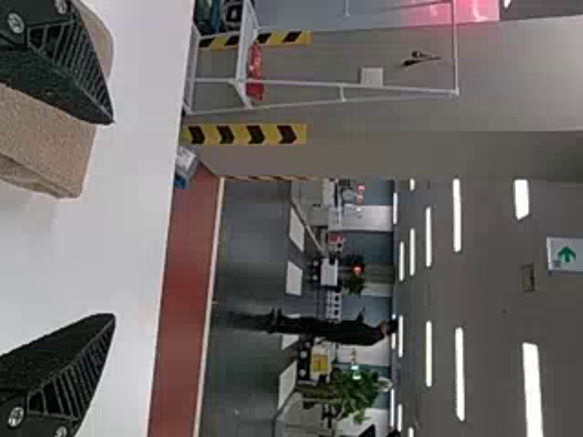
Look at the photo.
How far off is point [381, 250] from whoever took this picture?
39.6 ft.
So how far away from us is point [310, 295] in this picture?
30.9 ft.
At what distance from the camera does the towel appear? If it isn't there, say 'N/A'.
1.0 ft.
